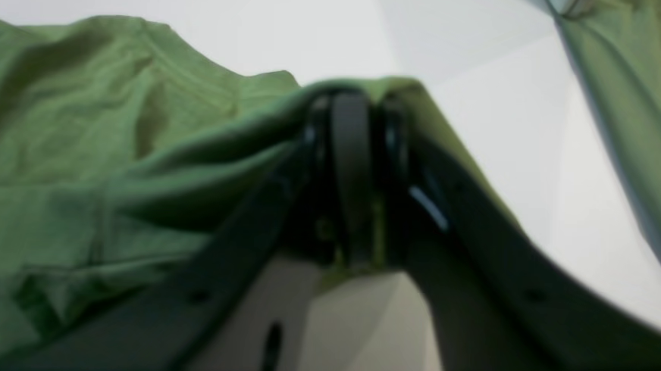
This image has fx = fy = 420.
The surface at <405, 339> or the t-shirt at pixel <38, 131>, which one's closer?
Answer: The surface at <405, 339> is closer to the camera.
Depth reading at the surface at <518, 251> in inches?
Answer: It's 2.5 in away.
Checking: how far is the surface at <503, 102> from my camera right now in inches?
Answer: Looks like 12.5 in.
Work out how far the surface at <155, 95> is from the camera's viewpoint. Report lengths in inches.
Answer: 11.4 in from the camera.
Estimate how far from the lens the surface at <556, 237> is. Report lengths in inches.
Answer: I'd say 10.4 in.
How far into the scene is the surface at <636, 242>, counting from the camera in inches?
Answer: Around 10.3 in.
Camera distance of the surface at <565, 191> in inches?
Answer: Maybe 11.0 in.
Estimate the true distance between the t-shirt at pixel <38, 131> and the surface at <636, 242>. Report lengths in inches.
Answer: Looks like 15.6 in.
